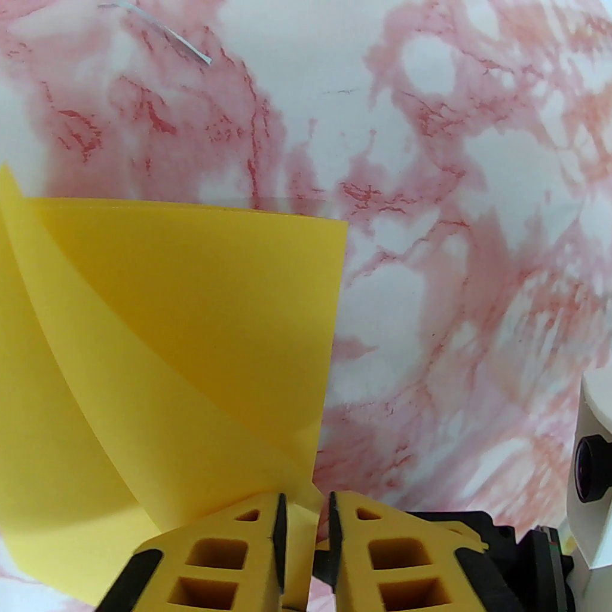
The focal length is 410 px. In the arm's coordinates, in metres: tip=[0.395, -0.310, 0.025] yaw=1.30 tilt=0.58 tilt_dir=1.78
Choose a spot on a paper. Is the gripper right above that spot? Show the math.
Paper: at (174, 311)
Where the gripper would land: (261, 471)
Error right in the image: about -0.018 m
Error up in the image: about 0.045 m
Image right, in the arm's axes = (cos(yaw), sin(yaw)) = (cos(1.30), sin(1.30)) = (0.267, 0.964)
Image up, in the arm's axes = (-sin(yaw), cos(yaw)) = (-0.964, 0.267)
Move = error right * image right + error up * image up = -0.018 * (0.267, 0.964) + 0.045 * (-0.964, 0.267) = (-0.048, -0.005) m
Target = tip + move = (0.395, -0.310) + (-0.048, -0.005) = (0.347, -0.315) m
Length of the move = sqrt((-0.048)^2 + (-0.005)^2) = 0.048 m
Lined up (within 0.02 m)? 0.048 >= 0.02, so no
